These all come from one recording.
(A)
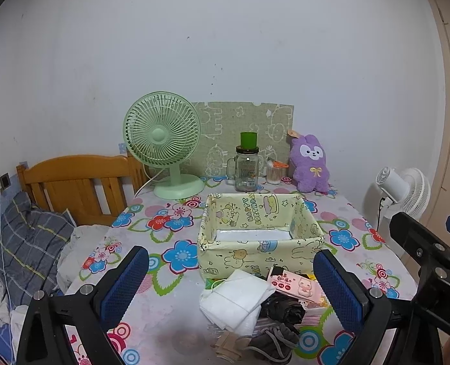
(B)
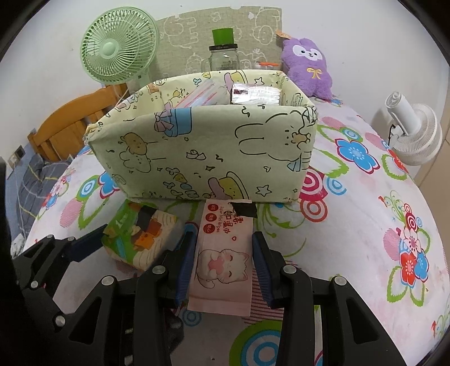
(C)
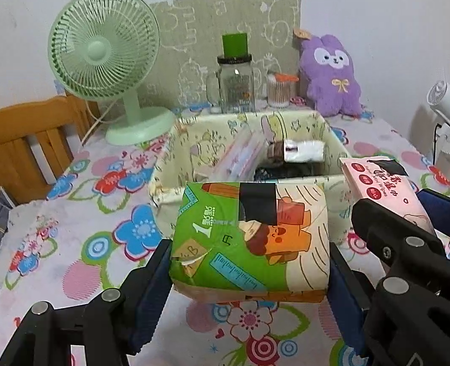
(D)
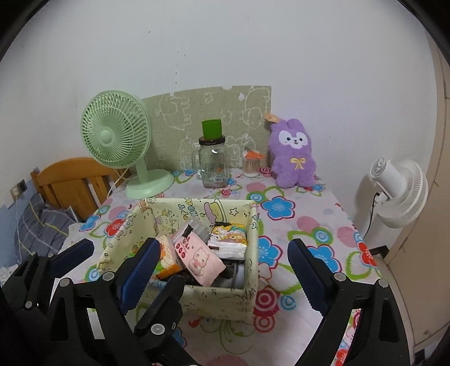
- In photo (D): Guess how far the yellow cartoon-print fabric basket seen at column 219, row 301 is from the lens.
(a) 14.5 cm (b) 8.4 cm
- (a)
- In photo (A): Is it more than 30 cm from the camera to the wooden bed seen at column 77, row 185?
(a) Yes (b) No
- (a)
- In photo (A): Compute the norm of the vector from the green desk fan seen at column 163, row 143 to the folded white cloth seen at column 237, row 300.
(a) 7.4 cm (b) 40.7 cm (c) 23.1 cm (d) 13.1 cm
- (b)
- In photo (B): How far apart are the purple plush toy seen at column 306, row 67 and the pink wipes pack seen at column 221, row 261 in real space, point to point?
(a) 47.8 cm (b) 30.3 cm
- (a)
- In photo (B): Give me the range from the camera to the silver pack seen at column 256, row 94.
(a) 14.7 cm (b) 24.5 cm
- (a)
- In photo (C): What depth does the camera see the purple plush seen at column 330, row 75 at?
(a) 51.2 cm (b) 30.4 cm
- (a)
